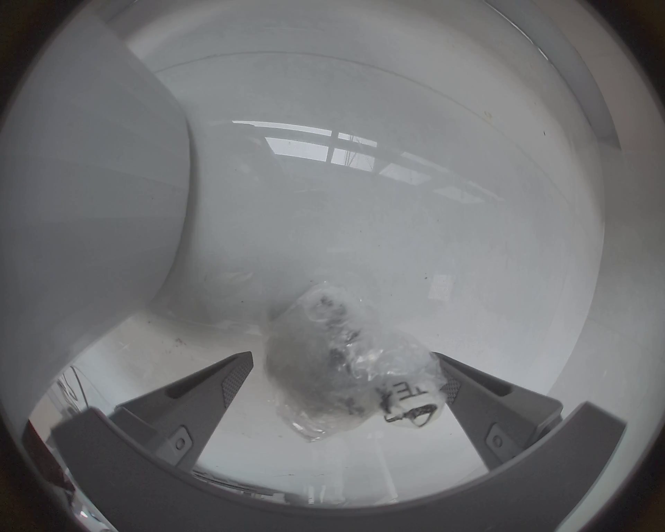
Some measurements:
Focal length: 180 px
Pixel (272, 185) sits 10.0 cm from the camera.
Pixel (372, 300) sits 12.0 cm from the camera.
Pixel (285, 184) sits 10.0 cm from the camera.
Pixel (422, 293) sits 12.4 cm from the camera.
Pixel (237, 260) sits 10.5 cm from the camera.
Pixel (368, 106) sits 9.4 cm from the camera.
